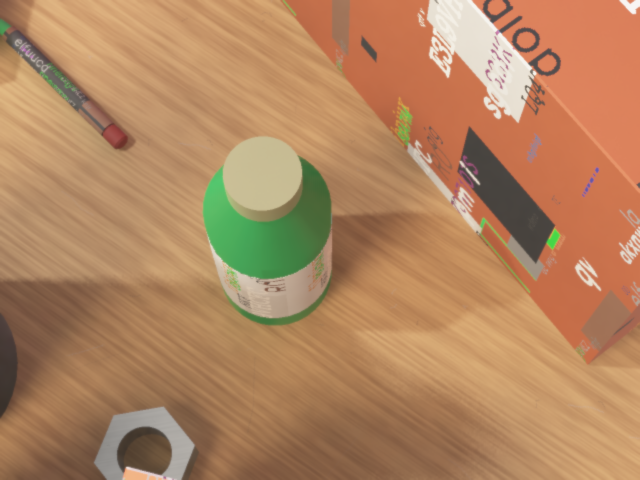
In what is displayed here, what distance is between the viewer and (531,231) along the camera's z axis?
0.560m

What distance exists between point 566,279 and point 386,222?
0.344 feet

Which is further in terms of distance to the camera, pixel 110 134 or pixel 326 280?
pixel 110 134

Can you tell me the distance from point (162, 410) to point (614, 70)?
0.251m

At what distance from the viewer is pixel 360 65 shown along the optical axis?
62.0 cm

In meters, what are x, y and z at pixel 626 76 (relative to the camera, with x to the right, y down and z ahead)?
(0.106, -0.056, 0.456)

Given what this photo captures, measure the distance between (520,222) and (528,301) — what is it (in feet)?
0.216

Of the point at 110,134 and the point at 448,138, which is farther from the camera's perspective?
the point at 110,134

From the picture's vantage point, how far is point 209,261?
62.5cm

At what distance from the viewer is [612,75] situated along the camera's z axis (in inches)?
17.96

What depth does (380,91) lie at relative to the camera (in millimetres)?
618

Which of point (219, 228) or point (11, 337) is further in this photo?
point (11, 337)

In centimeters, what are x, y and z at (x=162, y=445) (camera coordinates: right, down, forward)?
(-7.1, 9.3, 59.9)

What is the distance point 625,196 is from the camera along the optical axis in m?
0.455

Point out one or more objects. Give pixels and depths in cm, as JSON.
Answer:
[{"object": "bottle", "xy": [270, 231], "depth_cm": 51.4}]

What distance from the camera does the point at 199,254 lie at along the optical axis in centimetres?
62.7

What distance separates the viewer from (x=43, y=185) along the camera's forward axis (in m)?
0.638

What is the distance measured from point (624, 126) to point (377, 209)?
0.199 m
